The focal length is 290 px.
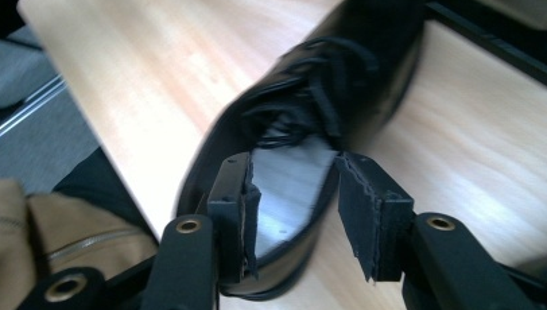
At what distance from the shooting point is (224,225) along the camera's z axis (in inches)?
2.80

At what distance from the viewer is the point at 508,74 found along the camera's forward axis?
0.233 m

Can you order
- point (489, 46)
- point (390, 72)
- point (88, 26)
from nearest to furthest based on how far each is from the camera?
point (390, 72) < point (489, 46) < point (88, 26)

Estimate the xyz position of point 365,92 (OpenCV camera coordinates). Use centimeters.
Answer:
(5.0, -3.4, 15.8)

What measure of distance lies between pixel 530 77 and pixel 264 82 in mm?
219

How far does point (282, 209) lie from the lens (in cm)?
20.6

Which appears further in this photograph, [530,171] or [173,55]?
[173,55]

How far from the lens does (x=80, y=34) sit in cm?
35.0

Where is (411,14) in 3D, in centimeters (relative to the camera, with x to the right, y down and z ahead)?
(10.1, -10.3, 21.3)

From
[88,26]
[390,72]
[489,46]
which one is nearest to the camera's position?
[390,72]

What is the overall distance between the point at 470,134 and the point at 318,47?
0.146 metres

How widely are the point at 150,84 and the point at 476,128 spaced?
0.976 feet

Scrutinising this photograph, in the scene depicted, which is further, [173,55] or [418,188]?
[173,55]

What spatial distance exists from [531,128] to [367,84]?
0.152 m

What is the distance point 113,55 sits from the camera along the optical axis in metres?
0.325

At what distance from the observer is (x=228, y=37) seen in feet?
0.992

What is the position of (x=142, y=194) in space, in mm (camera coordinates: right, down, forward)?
(-116, 35, 258)

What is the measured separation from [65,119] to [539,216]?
4.315 feet

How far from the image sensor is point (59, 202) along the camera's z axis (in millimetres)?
307

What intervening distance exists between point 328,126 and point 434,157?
128 mm

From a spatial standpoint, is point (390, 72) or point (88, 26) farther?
point (88, 26)

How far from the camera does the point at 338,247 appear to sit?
21.6 centimetres

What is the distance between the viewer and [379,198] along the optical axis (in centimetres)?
7.1
